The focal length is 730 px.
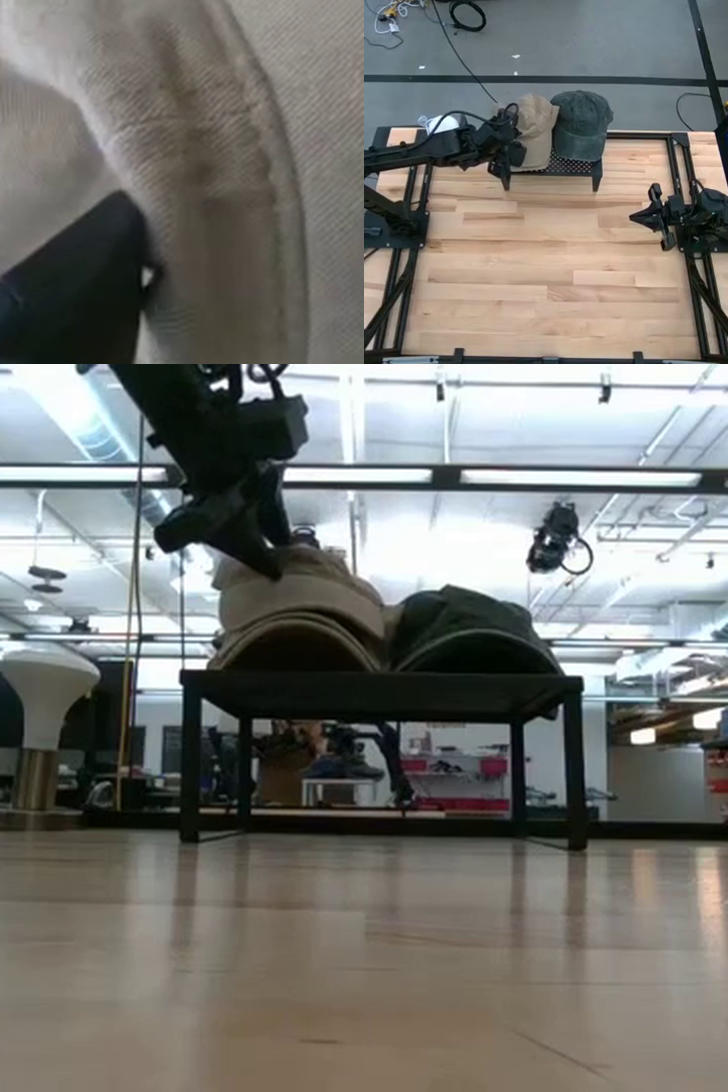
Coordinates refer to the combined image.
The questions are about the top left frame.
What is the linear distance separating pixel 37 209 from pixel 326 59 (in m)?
0.051

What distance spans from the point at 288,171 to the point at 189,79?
0.063ft

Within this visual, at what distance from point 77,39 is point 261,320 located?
49 mm

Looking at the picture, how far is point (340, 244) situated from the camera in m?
0.107

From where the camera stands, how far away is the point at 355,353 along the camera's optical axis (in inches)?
4.44

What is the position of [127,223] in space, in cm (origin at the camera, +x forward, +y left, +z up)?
(9.5, 0.7, -0.5)

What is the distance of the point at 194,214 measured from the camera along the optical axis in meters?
0.102

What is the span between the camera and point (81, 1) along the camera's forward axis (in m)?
0.107

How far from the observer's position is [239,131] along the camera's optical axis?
10.2 centimetres

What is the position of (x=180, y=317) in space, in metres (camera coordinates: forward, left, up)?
(0.106, 0.000, -0.019)

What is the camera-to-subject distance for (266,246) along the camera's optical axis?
10.5cm

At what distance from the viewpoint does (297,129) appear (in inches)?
4.07

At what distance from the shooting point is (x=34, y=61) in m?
0.109

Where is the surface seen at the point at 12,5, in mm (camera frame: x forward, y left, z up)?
(111, 26, 27)

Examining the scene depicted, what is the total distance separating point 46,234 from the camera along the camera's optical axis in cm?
11.8

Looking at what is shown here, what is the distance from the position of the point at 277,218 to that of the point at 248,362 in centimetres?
2.2

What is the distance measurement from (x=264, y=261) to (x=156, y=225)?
0.054ft
